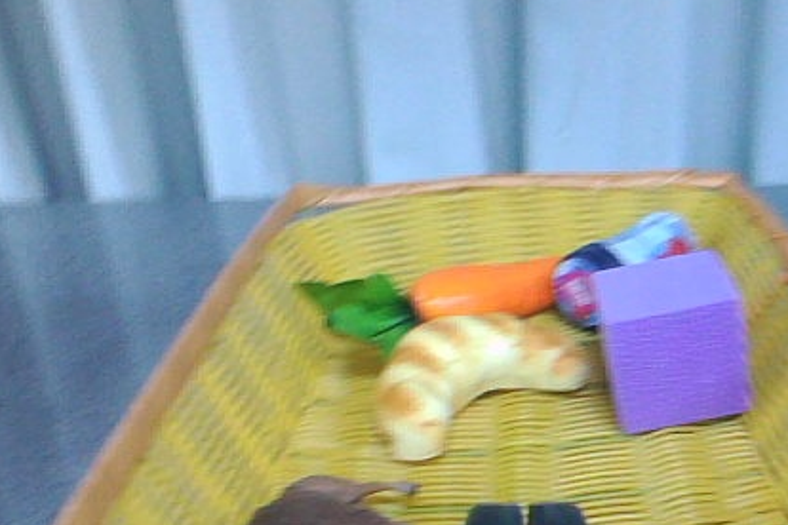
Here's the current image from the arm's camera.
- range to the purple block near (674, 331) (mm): 412
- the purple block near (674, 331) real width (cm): 6.3
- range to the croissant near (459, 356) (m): 0.446
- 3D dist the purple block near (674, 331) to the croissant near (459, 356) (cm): 10.3
